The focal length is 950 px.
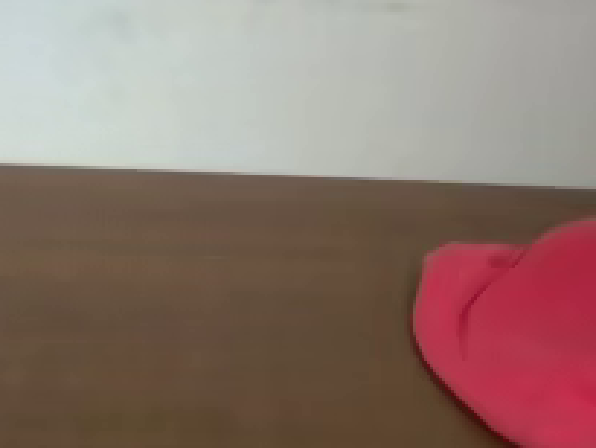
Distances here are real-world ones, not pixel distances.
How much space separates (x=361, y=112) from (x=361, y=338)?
202 millimetres

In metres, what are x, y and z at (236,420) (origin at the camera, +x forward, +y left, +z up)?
(0.398, 0.027, -0.084)

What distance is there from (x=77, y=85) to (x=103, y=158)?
0.169ft

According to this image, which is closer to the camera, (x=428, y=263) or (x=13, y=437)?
(x=13, y=437)

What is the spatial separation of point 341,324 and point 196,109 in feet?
0.679

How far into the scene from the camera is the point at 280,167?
2.072ft

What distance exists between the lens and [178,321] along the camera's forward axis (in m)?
0.465

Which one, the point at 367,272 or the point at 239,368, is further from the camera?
the point at 367,272

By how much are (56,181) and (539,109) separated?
313mm

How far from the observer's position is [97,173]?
62.1 cm

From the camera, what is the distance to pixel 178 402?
1.331 feet

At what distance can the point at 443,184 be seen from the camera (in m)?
0.639

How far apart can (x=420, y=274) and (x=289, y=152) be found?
14.7 cm

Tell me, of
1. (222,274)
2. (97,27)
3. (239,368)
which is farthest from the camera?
(97,27)

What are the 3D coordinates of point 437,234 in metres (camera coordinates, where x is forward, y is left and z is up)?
(0.571, -0.082, -0.007)

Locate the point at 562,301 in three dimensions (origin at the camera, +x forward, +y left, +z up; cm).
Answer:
(48.4, -13.1, -3.9)

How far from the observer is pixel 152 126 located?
0.616 m

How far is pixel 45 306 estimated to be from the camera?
0.467m

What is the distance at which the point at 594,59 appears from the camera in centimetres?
60.6

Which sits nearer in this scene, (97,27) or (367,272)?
(367,272)

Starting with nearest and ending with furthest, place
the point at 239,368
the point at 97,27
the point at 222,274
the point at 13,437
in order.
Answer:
the point at 13,437
the point at 239,368
the point at 222,274
the point at 97,27

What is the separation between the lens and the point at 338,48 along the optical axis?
60.1 centimetres

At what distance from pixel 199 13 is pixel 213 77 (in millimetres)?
41
